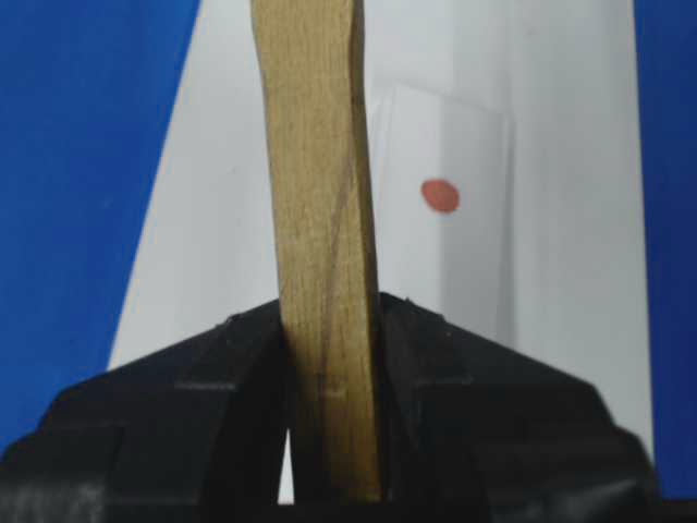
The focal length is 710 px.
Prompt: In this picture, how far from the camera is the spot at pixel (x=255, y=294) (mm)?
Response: In this image, the depth of the spot at pixel (x=255, y=294) is roughly 276mm.

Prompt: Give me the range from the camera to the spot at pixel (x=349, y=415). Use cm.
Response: The estimated depth of the spot at pixel (x=349, y=415) from the camera is 13cm.

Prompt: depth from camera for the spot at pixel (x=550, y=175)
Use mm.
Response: From where the picture was taken, the spot at pixel (x=550, y=175) is about 333mm away.

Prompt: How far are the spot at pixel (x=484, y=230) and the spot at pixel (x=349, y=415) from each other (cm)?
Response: The direct distance between the spot at pixel (x=484, y=230) and the spot at pixel (x=349, y=415) works out to 19cm.

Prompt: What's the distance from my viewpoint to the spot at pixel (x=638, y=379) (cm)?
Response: The range from the camera to the spot at pixel (x=638, y=379) is 31cm.

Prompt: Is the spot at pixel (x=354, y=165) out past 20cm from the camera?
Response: no

